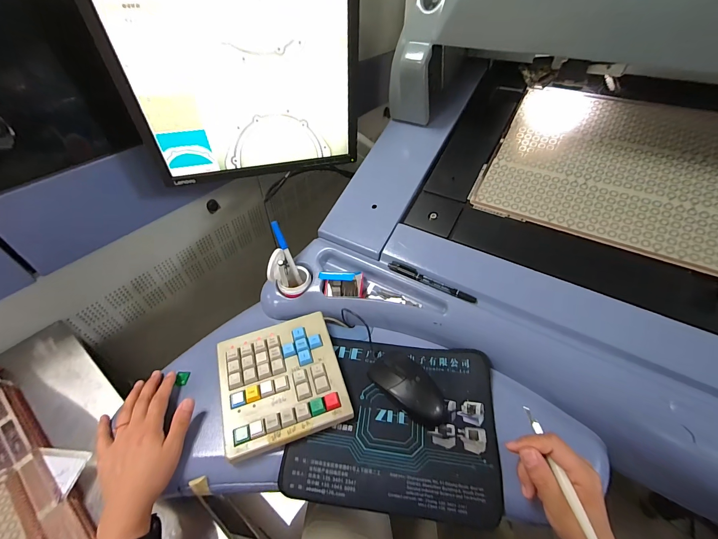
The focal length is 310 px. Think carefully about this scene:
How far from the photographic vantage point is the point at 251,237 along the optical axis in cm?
99.2

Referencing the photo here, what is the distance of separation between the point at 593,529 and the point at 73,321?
93.9cm

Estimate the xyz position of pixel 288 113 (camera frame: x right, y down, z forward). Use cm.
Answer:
(-12.6, -27.7, 55.5)

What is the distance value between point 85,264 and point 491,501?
2.683 ft

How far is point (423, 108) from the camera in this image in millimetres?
559

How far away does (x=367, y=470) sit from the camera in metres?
0.365

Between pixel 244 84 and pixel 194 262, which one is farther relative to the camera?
pixel 194 262

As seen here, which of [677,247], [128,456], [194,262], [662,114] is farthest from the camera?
[194,262]

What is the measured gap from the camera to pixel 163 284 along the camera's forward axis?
829mm

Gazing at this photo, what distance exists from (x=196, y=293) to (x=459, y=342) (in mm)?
783

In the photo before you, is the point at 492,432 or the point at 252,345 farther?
the point at 252,345

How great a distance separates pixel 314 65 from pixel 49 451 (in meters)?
0.721

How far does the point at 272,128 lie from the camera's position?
0.565 metres

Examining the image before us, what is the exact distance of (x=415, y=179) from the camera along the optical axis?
1.783 feet

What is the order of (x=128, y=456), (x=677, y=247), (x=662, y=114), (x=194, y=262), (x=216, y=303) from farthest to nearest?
(x=216, y=303) > (x=194, y=262) > (x=662, y=114) > (x=677, y=247) > (x=128, y=456)

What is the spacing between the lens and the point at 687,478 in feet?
1.165

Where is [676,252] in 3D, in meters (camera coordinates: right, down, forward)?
(0.412, -0.022, 0.404)

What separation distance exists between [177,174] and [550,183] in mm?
639

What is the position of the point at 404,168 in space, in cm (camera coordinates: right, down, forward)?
(8.2, -18.1, 55.8)

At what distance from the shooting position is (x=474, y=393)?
418 mm

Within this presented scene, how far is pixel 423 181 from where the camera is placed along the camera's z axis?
545 millimetres

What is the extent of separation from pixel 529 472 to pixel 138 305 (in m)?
0.889

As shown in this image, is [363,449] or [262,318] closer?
[363,449]
